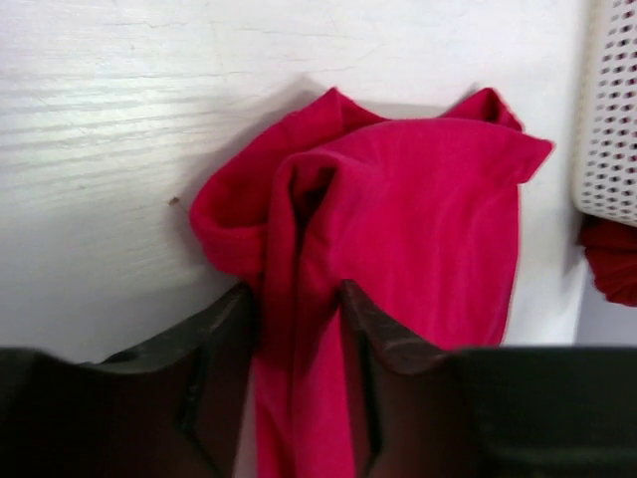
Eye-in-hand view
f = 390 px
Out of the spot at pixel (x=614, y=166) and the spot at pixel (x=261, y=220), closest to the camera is the spot at pixel (x=261, y=220).
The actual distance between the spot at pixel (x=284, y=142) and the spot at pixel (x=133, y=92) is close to 50 mm.
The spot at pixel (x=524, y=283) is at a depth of 386 mm.
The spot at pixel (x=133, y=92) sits 111 mm from the camera.
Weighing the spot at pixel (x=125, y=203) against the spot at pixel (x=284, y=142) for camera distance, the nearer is the spot at pixel (x=125, y=203).
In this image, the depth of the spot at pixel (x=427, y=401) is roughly 44 mm.
